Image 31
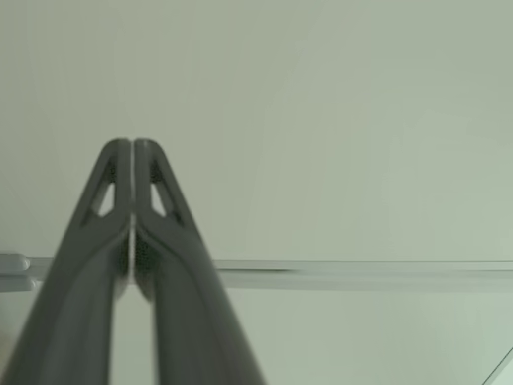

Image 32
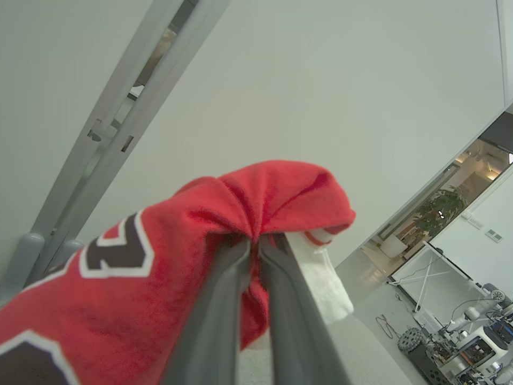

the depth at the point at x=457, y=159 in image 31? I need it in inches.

30.0

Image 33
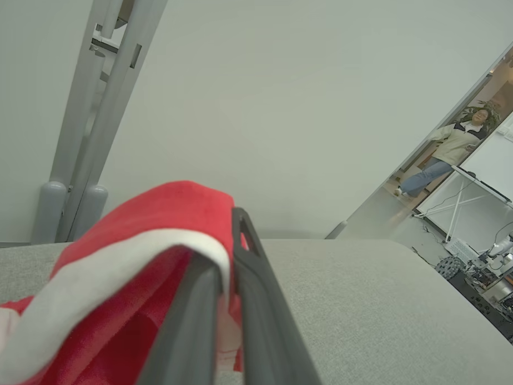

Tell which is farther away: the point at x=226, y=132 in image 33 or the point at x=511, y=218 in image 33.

point at x=511, y=218 in image 33

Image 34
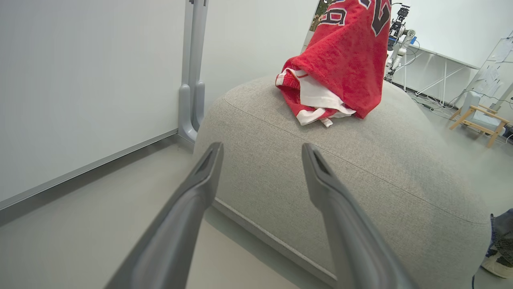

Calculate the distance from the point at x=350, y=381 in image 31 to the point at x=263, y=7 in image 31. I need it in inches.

35.2

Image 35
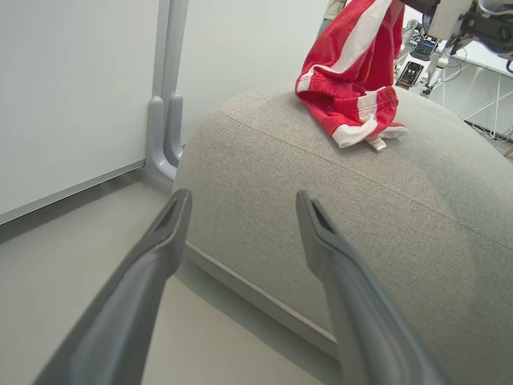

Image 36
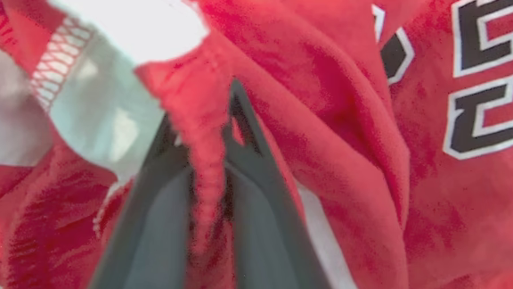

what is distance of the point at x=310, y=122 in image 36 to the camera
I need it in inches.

4.8

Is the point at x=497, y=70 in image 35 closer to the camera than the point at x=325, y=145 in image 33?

Nope

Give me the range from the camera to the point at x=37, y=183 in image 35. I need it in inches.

16.2

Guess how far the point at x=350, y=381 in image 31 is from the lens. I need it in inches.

46.6

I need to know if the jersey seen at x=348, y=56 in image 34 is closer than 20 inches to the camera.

Yep

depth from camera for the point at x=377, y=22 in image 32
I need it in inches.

20.6

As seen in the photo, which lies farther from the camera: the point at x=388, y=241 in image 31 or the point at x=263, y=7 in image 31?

point at x=388, y=241 in image 31

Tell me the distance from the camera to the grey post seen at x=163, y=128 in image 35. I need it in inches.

23.9

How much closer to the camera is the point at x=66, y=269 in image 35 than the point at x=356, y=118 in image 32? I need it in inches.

9.2

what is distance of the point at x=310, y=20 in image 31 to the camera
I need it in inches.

22.9

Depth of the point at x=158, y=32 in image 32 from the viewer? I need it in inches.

15.3

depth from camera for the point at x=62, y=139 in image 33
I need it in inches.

15.5

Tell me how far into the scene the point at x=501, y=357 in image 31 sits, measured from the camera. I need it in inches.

45.1

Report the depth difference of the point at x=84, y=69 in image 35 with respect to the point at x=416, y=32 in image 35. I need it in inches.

-64.8

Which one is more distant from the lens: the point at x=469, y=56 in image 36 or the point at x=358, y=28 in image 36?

point at x=469, y=56 in image 36

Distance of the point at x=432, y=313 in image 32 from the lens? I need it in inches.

115.9

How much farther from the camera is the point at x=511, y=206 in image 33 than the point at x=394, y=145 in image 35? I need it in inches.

97.1

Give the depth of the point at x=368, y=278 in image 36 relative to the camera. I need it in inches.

6.3

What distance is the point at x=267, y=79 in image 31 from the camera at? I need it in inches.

24.8

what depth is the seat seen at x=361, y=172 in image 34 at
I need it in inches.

11.7

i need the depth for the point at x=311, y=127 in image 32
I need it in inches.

24.4

